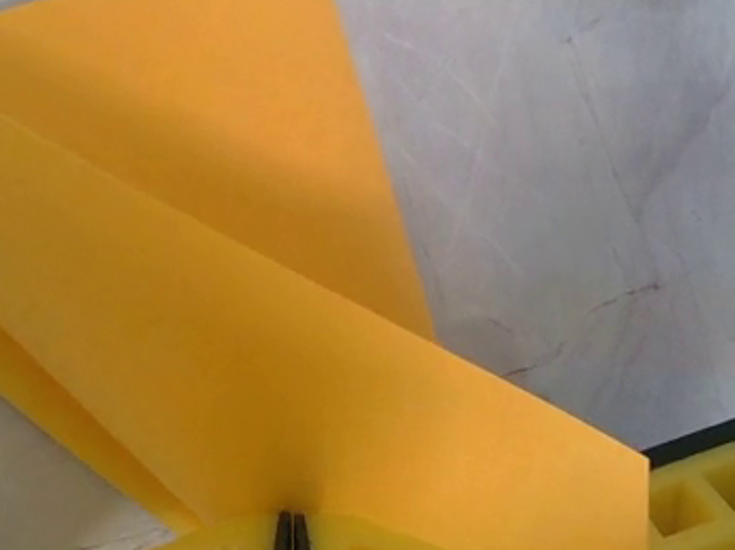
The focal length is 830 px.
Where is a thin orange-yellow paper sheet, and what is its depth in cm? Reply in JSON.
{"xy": [194, 299], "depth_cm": 8.1}
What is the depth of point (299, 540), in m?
0.085
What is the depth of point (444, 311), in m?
0.136
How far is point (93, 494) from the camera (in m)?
0.099
